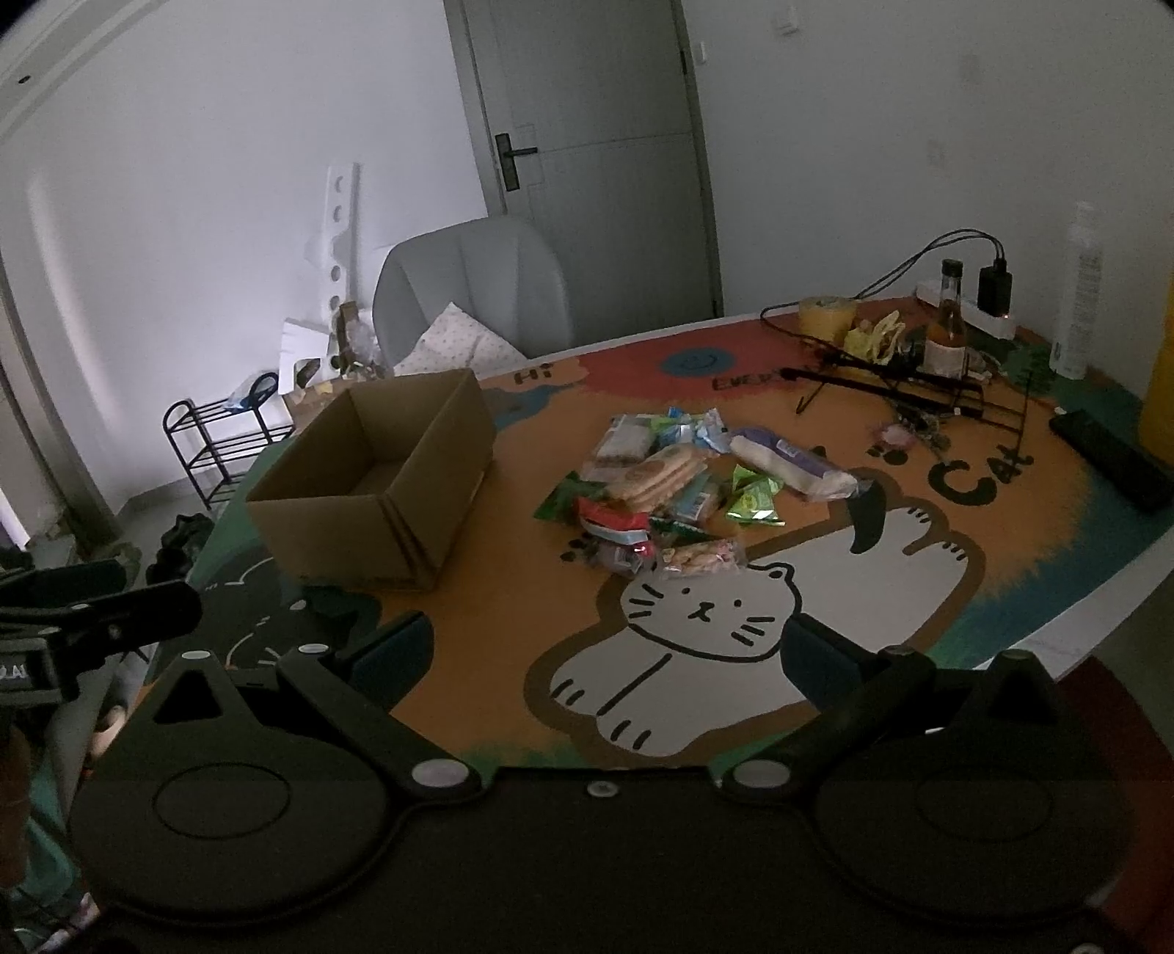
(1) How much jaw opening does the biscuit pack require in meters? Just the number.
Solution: 0.035
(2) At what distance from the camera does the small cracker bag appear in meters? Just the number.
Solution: 0.377
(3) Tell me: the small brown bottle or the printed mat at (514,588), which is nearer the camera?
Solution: printed mat
